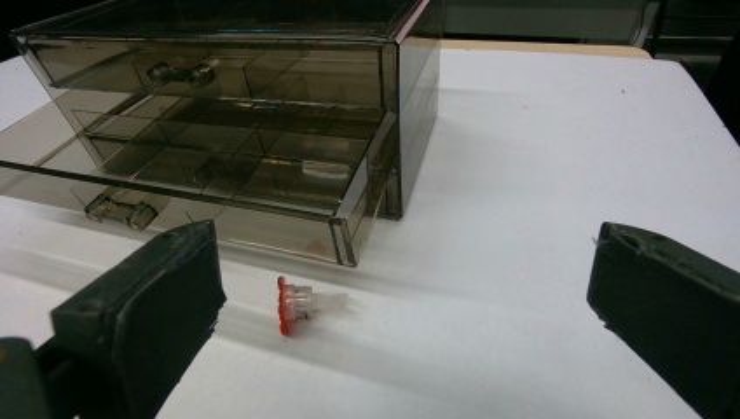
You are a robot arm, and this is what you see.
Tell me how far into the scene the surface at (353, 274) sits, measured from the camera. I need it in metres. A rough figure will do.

About 0.20 m.

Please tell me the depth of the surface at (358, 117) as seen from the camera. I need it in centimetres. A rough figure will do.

Maybe 19 cm.

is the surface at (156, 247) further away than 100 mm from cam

no

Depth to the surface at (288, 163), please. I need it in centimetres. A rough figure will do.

About 22 cm.

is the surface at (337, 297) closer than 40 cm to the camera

yes

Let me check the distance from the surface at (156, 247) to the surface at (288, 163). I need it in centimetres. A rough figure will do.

~15 cm

